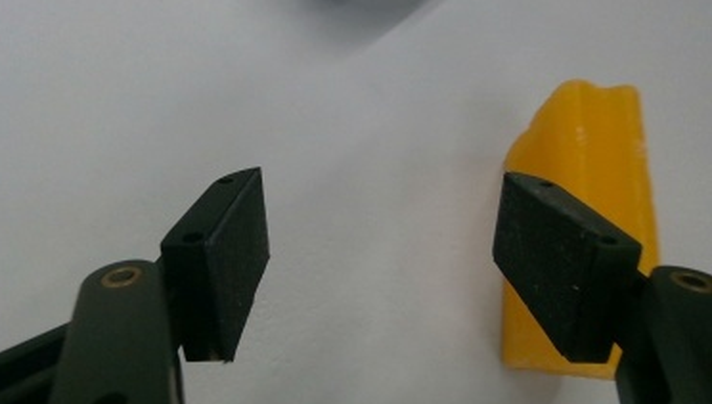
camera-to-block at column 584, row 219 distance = 81 mm.
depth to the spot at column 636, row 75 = 246 mm.
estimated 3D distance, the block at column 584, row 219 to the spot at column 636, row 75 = 219 mm.
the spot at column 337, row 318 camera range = 189 mm.
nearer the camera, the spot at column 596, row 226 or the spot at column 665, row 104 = The spot at column 596, row 226.
